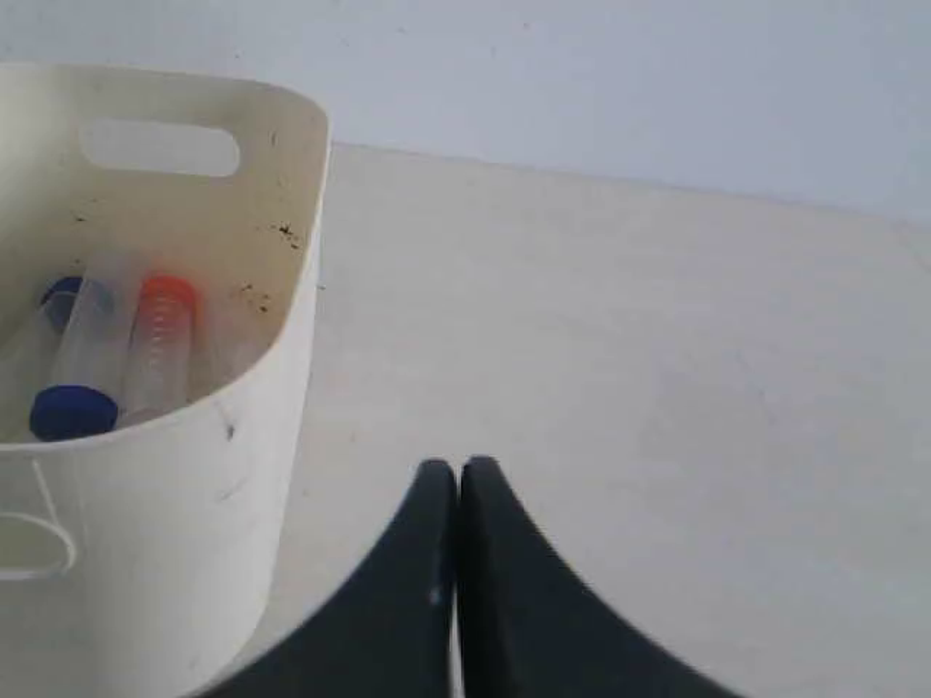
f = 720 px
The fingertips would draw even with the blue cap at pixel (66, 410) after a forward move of 0.20 metres.
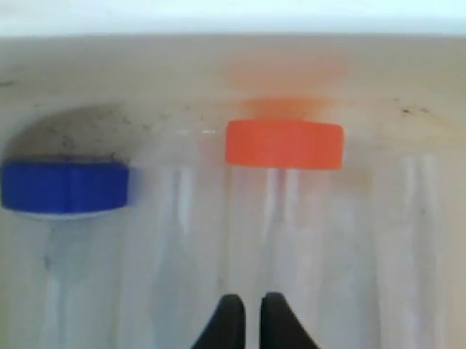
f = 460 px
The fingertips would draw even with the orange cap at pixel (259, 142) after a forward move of 0.02 metres.
